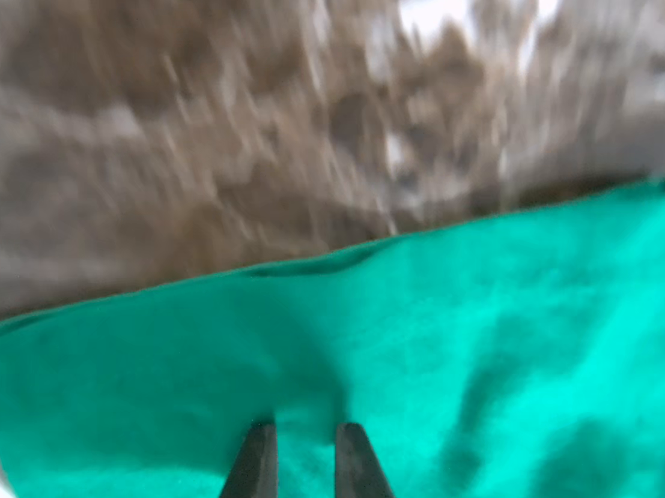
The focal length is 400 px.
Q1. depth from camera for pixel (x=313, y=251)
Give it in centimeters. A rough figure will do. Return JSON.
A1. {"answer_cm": 9}

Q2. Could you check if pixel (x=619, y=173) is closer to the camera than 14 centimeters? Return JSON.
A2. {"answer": true}

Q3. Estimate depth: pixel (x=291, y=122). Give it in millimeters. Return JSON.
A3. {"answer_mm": 82}

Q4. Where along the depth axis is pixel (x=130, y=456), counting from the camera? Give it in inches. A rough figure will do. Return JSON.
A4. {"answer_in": 4}

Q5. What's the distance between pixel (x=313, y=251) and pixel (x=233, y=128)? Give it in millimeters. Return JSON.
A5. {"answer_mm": 30}

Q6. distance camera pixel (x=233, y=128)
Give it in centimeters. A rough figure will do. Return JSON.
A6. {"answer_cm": 8}

